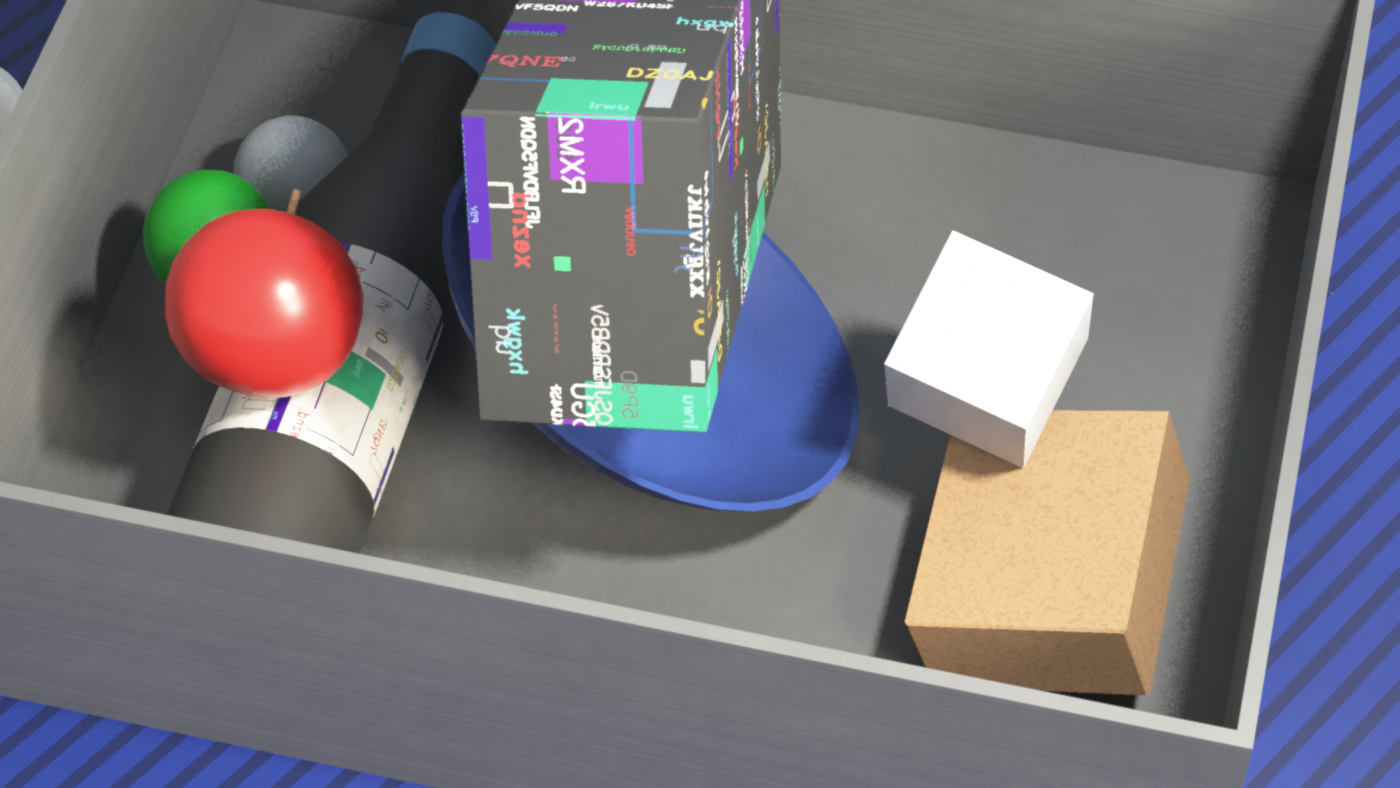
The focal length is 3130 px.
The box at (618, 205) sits 84.9 cm from the camera.
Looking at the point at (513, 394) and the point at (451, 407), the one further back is the point at (451, 407).
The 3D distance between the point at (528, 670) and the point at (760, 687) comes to 6.9 cm.
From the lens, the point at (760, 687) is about 86.0 cm away.
